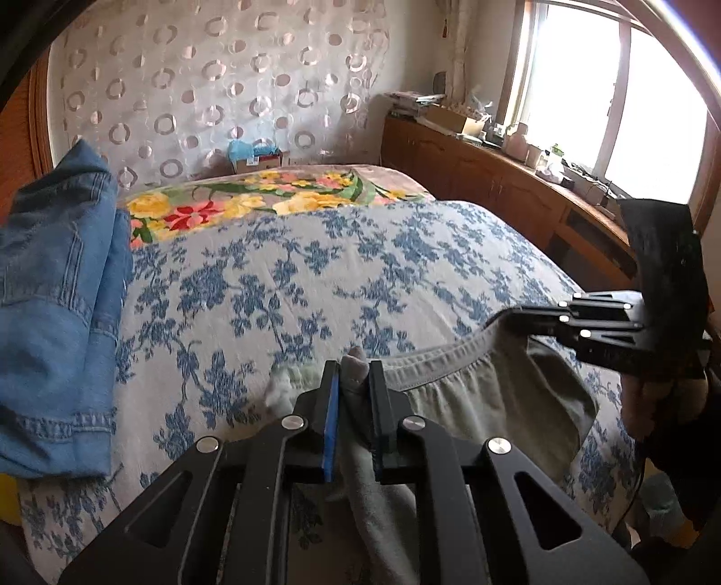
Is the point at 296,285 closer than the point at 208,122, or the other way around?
the point at 296,285

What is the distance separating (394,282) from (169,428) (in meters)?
0.214

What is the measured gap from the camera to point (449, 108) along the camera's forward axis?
4.644ft

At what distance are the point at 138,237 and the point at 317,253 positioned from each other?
70.1 centimetres

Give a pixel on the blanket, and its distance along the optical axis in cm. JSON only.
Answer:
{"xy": [270, 202], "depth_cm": 86.7}

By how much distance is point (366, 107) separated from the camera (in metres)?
1.619

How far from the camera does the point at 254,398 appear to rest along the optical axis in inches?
6.12

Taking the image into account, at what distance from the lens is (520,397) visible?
0.161m

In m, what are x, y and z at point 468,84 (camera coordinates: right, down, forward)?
(0.805, -1.518, 1.364)

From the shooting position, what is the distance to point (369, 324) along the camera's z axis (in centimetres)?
21.1

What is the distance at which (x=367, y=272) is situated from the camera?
0.256 meters

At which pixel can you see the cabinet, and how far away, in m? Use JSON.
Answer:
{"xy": [487, 189], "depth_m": 1.287}

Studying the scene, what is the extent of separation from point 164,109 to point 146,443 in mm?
1829

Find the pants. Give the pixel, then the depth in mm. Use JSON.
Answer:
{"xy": [473, 391], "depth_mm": 160}

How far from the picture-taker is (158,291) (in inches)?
8.07

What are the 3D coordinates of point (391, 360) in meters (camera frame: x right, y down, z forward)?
(0.026, 0.039, 0.181)

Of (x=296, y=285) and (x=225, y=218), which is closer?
(x=296, y=285)

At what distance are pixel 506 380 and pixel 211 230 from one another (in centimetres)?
32.2

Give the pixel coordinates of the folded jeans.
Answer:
[49, 324]

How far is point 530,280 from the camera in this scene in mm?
292
